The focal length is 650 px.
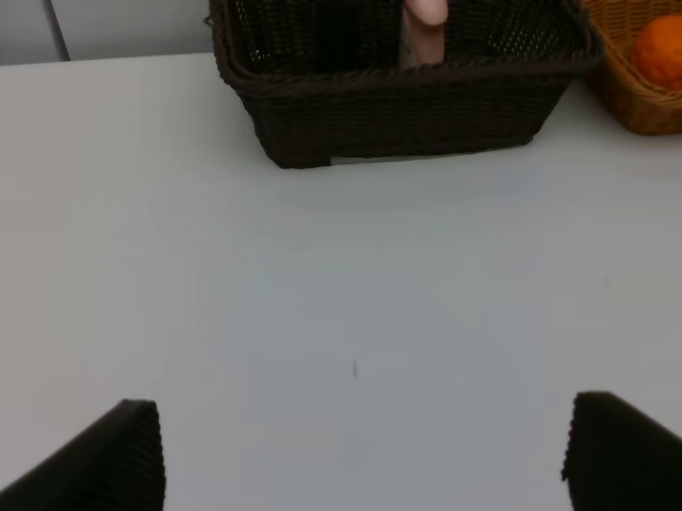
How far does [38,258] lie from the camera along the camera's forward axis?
478 mm

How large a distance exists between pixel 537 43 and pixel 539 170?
127mm

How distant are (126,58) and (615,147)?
49.1 cm

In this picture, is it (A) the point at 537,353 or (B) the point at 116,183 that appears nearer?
(A) the point at 537,353

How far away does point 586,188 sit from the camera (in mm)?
542

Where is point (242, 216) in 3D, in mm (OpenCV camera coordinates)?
(-77, -28, 511)

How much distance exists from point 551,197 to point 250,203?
0.245 meters

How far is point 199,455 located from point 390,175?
0.902 ft

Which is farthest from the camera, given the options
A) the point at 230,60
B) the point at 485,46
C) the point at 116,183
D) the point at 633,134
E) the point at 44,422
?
the point at 485,46

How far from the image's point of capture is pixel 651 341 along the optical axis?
44.7 centimetres

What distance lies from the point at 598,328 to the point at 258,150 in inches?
12.05

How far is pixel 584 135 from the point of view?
1.923 feet

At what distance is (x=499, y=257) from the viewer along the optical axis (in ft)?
1.613

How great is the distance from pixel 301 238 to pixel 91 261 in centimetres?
15.4

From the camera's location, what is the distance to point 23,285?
0.461m

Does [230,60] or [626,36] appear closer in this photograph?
[230,60]

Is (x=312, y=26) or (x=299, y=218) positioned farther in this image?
(x=312, y=26)

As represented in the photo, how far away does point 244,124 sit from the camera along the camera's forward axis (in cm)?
58.3

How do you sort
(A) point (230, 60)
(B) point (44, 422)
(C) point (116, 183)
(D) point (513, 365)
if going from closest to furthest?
1. (B) point (44, 422)
2. (D) point (513, 365)
3. (A) point (230, 60)
4. (C) point (116, 183)

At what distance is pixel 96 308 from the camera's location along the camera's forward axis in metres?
0.451

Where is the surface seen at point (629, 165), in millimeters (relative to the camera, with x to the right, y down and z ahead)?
(248, -74, 562)

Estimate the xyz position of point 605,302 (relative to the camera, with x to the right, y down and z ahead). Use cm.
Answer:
(18.9, 3.7, 46.7)

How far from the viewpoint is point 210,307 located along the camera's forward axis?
0.455 meters
